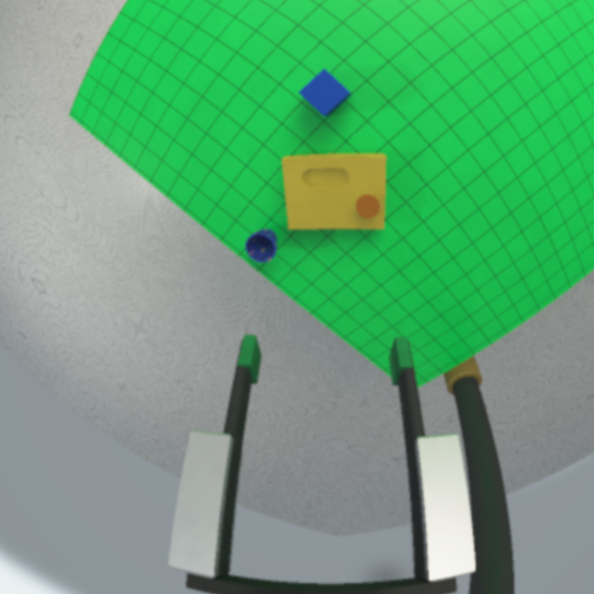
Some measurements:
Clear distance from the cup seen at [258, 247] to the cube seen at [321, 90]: 20 centimeters
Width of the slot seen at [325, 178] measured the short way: 3 centimeters
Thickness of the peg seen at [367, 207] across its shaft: 4 centimeters
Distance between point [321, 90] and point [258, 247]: 28 centimeters
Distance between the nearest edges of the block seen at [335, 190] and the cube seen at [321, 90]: 6 centimeters
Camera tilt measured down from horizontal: 55°
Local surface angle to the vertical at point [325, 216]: 90°
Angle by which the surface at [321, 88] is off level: 0°
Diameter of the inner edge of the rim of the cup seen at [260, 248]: 5 centimeters
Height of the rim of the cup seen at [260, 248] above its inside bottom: 4 centimeters
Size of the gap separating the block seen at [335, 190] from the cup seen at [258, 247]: 3 centimeters
